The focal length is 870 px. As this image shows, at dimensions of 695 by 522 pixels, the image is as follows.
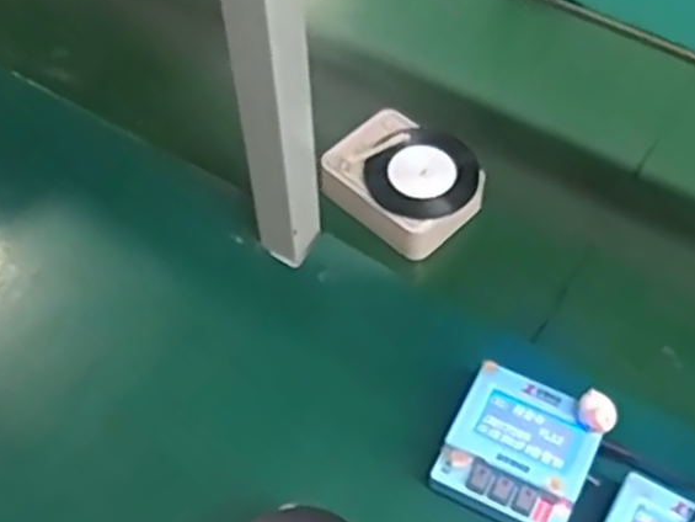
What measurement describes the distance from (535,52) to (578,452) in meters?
0.52

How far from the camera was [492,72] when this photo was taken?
3.266 feet

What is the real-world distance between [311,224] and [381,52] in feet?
1.18

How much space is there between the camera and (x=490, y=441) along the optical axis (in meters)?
0.62

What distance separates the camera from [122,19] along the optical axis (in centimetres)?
124.6

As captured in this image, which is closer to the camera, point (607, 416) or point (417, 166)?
point (607, 416)

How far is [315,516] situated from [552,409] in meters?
0.19

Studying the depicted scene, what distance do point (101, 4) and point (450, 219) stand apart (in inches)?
28.13

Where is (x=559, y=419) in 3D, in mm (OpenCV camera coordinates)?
(156, 116, 628)

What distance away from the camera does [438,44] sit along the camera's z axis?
101.8 centimetres

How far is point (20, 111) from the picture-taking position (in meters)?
1.35

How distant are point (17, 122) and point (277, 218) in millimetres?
798

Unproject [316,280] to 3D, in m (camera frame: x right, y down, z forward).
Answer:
(-0.026, 0.017, 0.759)

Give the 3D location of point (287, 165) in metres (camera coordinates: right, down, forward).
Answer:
(-0.045, -0.072, 0.668)

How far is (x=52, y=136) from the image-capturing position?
1.40 metres

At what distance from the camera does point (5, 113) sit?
52.89 inches

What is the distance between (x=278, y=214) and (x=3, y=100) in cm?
78.9

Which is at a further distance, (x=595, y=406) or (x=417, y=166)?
(x=417, y=166)

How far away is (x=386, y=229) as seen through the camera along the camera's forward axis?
0.77m

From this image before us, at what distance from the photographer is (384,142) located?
794mm
